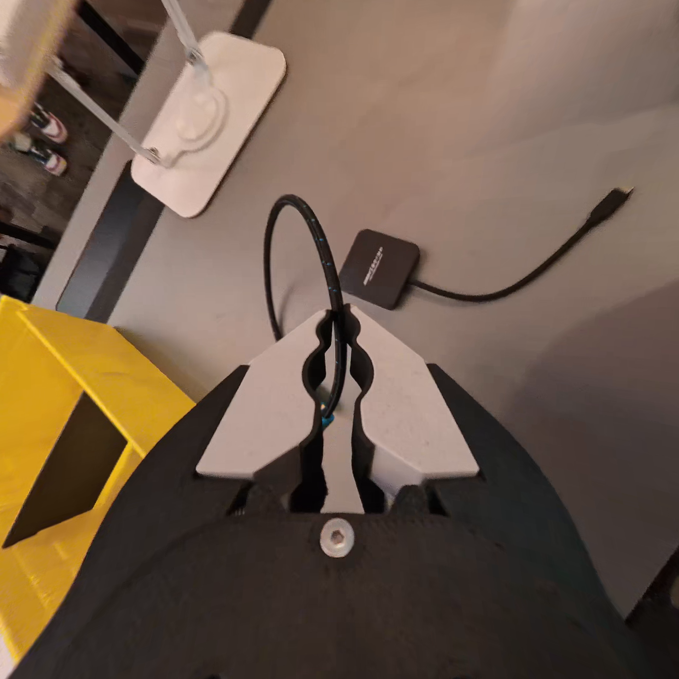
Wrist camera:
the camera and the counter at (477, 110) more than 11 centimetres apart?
Yes
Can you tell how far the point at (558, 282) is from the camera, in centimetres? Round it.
22 centimetres
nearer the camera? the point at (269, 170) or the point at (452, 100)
The point at (452, 100)
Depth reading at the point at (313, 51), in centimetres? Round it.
32 centimetres
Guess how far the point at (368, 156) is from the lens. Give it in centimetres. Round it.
28 centimetres
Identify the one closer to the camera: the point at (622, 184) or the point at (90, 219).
The point at (622, 184)
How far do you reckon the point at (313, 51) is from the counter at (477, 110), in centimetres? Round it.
21 centimetres
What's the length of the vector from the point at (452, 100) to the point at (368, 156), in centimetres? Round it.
9 centimetres
